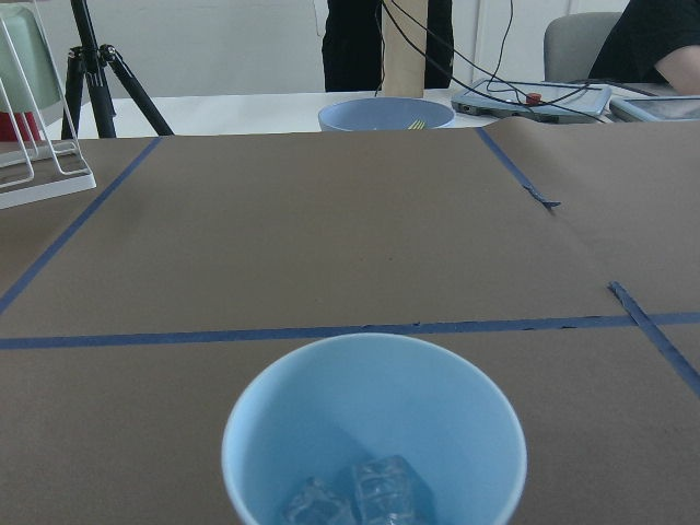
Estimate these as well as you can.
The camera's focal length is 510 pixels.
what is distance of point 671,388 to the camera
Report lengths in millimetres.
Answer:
258
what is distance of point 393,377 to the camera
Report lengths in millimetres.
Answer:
168
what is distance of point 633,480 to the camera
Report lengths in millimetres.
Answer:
214
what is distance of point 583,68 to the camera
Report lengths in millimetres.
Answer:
1526
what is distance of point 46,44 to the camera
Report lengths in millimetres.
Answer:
477
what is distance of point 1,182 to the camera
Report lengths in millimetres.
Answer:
494
